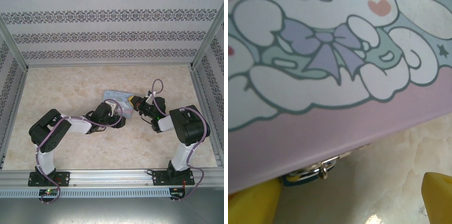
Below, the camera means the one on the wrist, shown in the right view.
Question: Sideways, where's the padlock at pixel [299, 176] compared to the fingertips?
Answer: 0.025 m left

